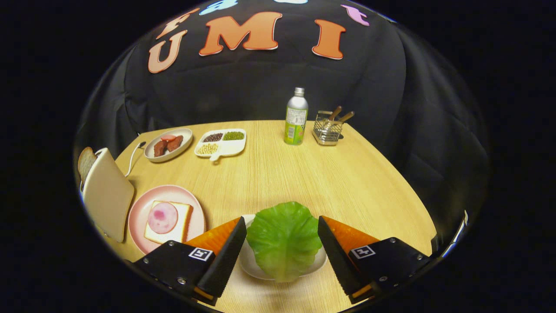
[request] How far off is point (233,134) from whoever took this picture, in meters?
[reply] 0.47 meters.
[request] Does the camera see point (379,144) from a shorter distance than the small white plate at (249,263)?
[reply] No.
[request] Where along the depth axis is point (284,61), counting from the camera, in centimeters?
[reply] 48 centimeters.
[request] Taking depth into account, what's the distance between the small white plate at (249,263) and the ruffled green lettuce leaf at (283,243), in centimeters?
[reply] 8 centimeters.
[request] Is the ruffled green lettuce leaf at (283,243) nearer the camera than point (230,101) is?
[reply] Yes.
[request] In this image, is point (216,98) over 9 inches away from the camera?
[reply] Yes.
